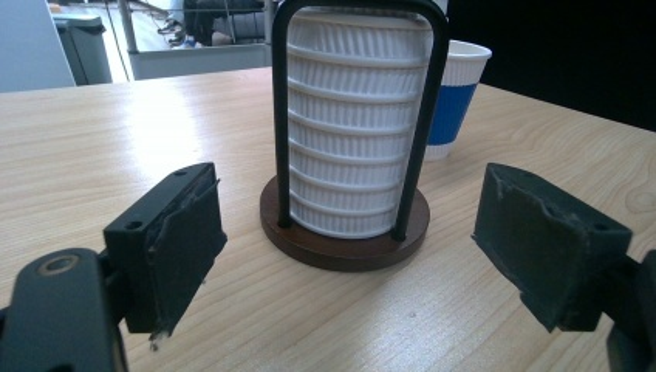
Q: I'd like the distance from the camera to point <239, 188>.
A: 24 centimetres
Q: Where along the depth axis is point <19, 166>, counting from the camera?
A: 25 centimetres
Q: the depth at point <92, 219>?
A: 20 centimetres
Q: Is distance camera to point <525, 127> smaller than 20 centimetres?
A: No
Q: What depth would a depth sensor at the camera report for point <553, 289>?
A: 8 centimetres
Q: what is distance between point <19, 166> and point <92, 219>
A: 10 centimetres
